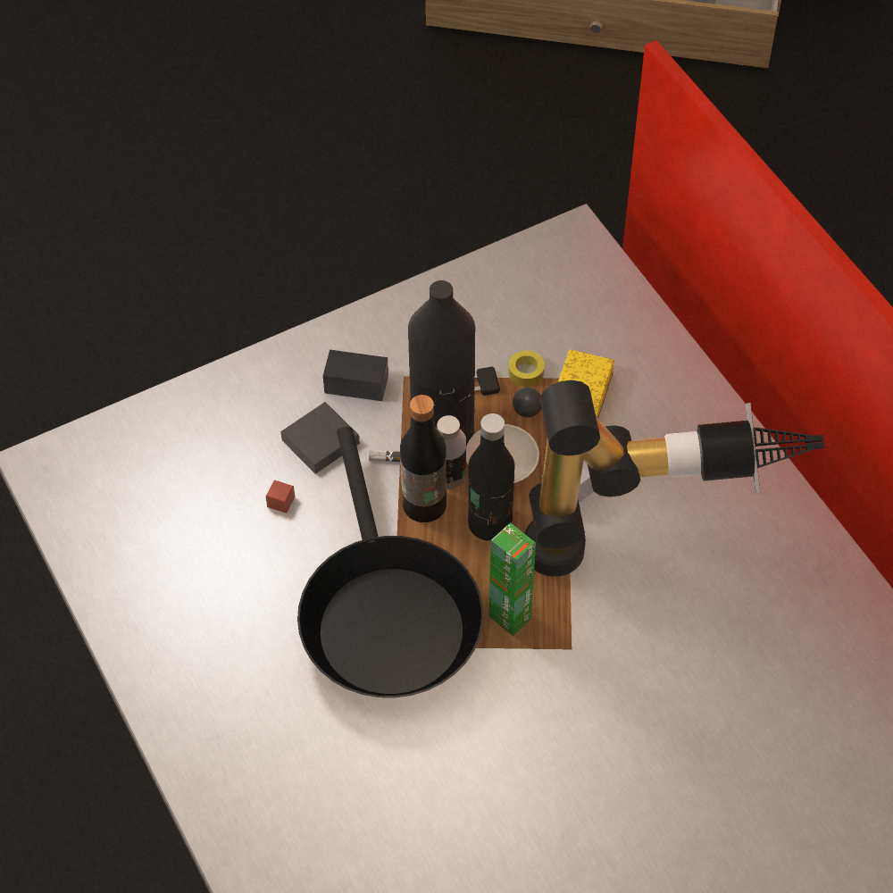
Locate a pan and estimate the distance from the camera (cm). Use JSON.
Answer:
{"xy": [388, 606], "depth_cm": 246.6}

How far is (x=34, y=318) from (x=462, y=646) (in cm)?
169.2

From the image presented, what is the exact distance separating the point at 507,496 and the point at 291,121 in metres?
1.872

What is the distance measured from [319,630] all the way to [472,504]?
260 mm

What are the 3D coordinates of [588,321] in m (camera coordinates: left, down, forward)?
(-0.209, -0.182, 2.744)

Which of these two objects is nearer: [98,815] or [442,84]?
[98,815]

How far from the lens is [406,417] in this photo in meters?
2.647

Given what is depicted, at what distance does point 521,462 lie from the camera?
8.521 feet

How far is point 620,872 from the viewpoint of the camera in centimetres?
225.9

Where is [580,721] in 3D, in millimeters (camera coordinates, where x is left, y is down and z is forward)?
(-170, 349, 2374)

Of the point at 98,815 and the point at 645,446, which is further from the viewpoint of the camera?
the point at 98,815

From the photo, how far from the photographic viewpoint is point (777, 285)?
2.616 meters

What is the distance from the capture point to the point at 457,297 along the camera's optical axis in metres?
2.772

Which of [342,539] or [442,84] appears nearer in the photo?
[342,539]

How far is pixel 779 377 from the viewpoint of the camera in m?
2.726

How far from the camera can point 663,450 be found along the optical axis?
2371 mm

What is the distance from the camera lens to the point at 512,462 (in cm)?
242.3

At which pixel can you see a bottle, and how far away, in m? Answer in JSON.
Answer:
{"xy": [444, 356], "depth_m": 2.421}

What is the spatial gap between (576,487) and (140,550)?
1.982ft
